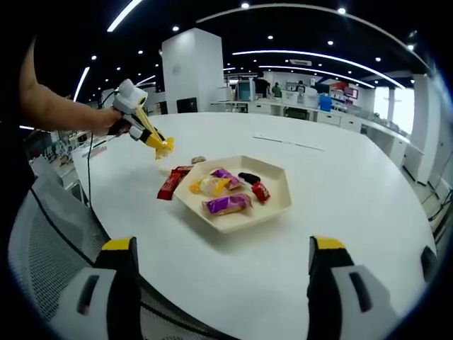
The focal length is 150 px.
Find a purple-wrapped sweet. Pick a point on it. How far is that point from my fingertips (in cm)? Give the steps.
Where the fingertips would meet: pixel (236, 233), depth ≈ 12.8 cm
Purple-wrapped sweet: pixel (227, 205), depth ≈ 23.4 cm
Forward = object depth − fingertip depth = 23.4 − 12.8 = 10.6 cm
Right of the fingertips ≈ -0.7 cm
Down from the fingertips ≈ -0.4 cm
Total distance = √(forward² + right² + down²) = √(10.6² + (-0.7)² + (-0.4)²) = 10.6 cm
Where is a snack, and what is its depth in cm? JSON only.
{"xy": [211, 185], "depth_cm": 28.0}
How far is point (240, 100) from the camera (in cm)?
246.5
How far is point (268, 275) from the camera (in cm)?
14.8
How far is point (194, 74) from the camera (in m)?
2.46
